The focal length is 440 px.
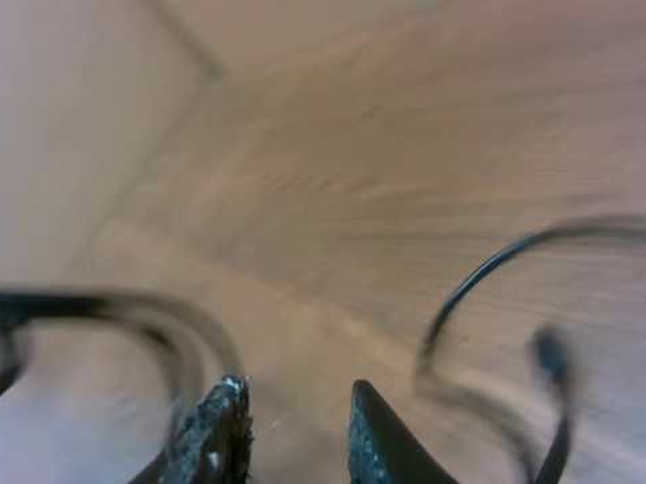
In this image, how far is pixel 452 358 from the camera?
25.0 centimetres

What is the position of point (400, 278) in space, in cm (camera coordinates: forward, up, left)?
(30.6, -2.6, -5.3)

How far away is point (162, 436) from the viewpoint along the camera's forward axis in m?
0.373

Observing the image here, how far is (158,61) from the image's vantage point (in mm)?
872

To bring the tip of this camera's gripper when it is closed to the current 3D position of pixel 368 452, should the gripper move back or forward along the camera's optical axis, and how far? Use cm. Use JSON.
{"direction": "back", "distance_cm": 2.2}

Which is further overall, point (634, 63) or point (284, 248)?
point (284, 248)

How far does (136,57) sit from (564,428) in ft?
3.020

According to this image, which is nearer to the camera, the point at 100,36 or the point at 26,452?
the point at 26,452

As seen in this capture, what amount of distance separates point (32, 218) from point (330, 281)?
69.2 centimetres

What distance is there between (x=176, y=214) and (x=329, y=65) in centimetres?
30.7

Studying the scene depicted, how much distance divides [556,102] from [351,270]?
186 millimetres

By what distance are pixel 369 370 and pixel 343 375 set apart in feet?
0.065

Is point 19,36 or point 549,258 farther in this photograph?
point 19,36

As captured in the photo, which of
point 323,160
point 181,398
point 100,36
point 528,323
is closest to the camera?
point 528,323

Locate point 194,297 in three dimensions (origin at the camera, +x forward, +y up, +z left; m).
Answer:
(0.471, -0.061, 0.140)

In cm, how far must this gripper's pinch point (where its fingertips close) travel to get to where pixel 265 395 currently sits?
24.5

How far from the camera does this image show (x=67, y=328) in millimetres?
673

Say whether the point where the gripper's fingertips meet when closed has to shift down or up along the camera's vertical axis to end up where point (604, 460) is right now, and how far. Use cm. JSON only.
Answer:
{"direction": "down", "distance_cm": 5.6}

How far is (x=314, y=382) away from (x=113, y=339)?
1.162ft

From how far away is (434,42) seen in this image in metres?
0.457

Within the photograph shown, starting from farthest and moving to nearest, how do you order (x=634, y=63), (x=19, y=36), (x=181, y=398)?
(x=19, y=36), (x=181, y=398), (x=634, y=63)

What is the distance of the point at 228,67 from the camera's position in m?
0.909

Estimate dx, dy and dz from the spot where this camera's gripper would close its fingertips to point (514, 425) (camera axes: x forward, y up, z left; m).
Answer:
(0.117, -0.053, -0.096)

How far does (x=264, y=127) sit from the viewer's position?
24.42 inches

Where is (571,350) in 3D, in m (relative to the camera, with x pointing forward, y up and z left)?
(0.215, -0.052, -0.120)

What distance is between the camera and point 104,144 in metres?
0.834

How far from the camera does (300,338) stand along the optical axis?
0.335 meters
